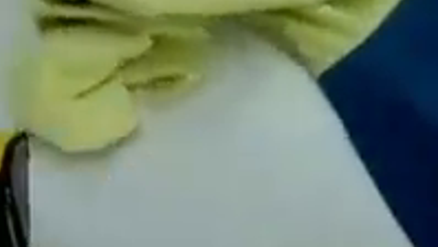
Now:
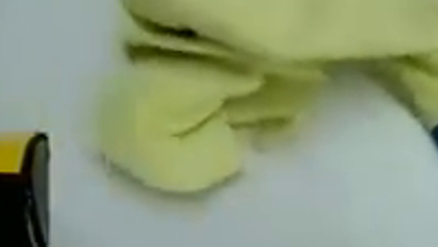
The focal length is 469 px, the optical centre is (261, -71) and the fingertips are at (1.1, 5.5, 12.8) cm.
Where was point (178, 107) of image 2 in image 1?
[76, 71]
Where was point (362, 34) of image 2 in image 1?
out of view
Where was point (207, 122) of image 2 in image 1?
[104, 84]
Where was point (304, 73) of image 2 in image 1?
[187, 31]
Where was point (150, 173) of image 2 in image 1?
[56, 135]
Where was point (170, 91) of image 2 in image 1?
[70, 57]
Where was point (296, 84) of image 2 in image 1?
[181, 43]
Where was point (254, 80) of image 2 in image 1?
[143, 41]
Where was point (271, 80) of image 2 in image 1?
[159, 40]
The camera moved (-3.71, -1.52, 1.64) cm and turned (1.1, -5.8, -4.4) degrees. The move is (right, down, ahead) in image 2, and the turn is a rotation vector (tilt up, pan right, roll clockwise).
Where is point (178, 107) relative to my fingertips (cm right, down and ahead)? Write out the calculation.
In image 1: (76, 71)
Lens distortion: too large to triangulate
Estimated depth: about 21.3 cm
Right of the camera: about -4.0 cm
Down from the camera: about 8.6 cm
Offset = (right, down, depth) - fingertips = (-4.0, 8.6, 21.3) - (1.1, 5.5, 12.8) = (-5.1, 3.1, 8.5) cm
Between the fingers? no
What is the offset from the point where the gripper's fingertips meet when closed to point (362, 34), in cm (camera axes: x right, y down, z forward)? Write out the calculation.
In image 1: out of view, so can't triangulate
Estimated depth: about 21.9 cm
Right of the camera: about 4.9 cm
Down from the camera: about 5.1 cm
Offset = (right, down, depth) - fingertips = (4.9, 5.1, 21.9) - (1.1, 5.5, 12.8) = (3.8, -0.4, 9.1) cm
Between the fingers? no
